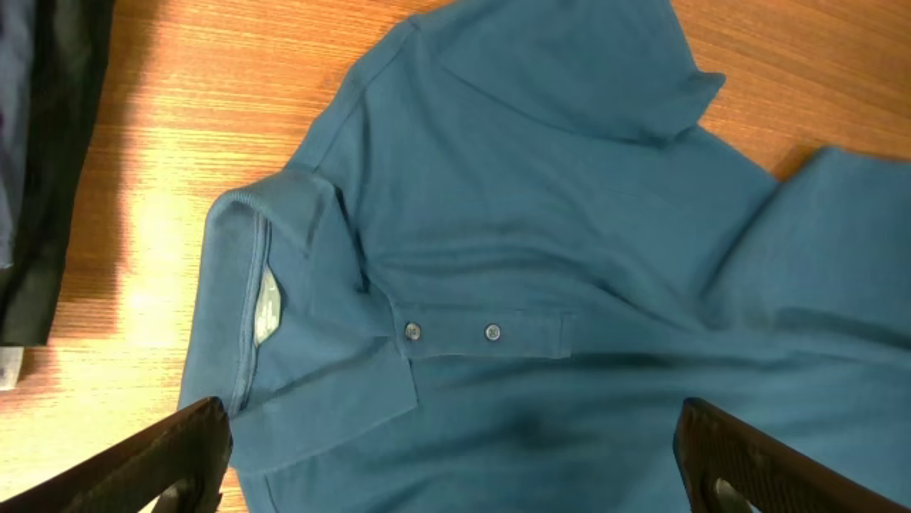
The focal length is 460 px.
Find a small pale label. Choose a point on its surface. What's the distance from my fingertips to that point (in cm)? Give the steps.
Where the fingertips would meet: at (451, 421), depth: about 9.5 cm
Small pale label: at (271, 297), depth: about 30.1 cm
Forward = object depth - fingertip depth = 30.1 - 9.5 = 20.6 cm
Right of the fingertips: about -12.0 cm
Down from the fingertips: about -0.8 cm
Total distance = sqrt(forward^2 + right^2 + down^2) = sqrt(20.6^2 + (-12.0)^2 + (-0.8)^2) = 23.9 cm
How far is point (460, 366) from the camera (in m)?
0.335
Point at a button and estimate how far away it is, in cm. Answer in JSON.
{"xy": [491, 332], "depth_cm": 34.2}
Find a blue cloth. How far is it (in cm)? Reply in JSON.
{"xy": [507, 197], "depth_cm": 34.8}
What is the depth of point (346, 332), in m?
0.315
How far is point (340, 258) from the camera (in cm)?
31.3
